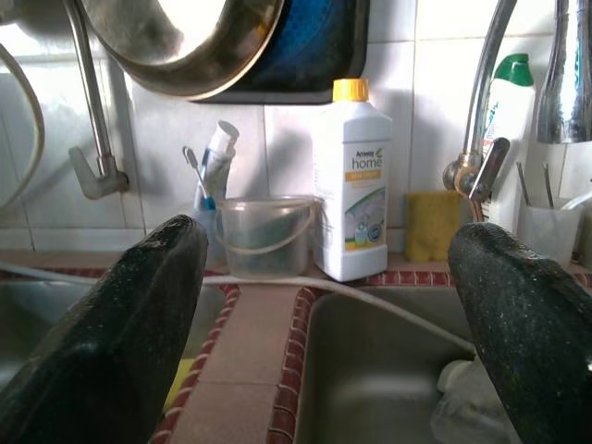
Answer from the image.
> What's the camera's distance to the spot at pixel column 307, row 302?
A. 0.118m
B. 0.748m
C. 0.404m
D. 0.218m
C
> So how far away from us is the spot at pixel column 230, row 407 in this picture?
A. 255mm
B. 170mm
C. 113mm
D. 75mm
A
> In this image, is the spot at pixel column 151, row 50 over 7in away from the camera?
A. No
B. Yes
B
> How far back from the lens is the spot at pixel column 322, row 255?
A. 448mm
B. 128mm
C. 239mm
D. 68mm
A
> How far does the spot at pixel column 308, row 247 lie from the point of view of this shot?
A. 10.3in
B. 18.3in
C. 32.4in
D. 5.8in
B
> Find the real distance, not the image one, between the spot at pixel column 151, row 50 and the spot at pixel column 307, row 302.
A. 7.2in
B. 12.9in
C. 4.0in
B
